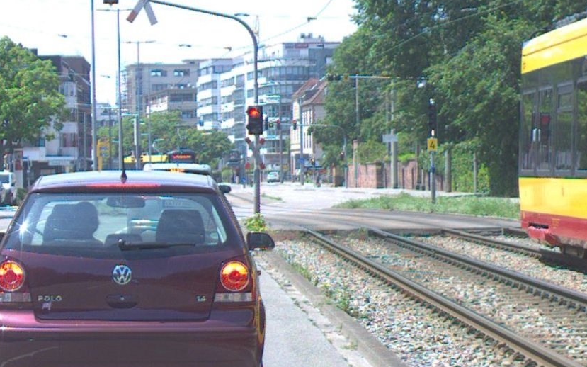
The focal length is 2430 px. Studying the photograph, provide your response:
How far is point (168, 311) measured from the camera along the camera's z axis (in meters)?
13.1

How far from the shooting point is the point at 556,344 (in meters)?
21.0

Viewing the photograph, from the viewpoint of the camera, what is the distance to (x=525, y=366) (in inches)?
727

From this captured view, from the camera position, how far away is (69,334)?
1300 cm

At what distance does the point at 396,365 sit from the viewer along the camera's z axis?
709 inches

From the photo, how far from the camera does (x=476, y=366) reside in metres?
18.2
